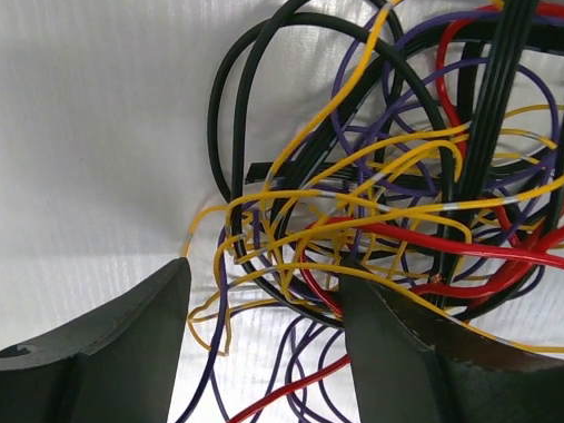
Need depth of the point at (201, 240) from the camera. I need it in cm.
About 15.9 centimetres
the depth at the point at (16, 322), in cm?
About 16.4 centimetres
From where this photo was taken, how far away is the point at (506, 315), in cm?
About 20.9 centimetres
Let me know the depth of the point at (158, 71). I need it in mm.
About 128 millimetres
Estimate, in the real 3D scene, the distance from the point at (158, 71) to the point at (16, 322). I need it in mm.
About 113 millimetres
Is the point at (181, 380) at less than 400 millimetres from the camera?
Yes
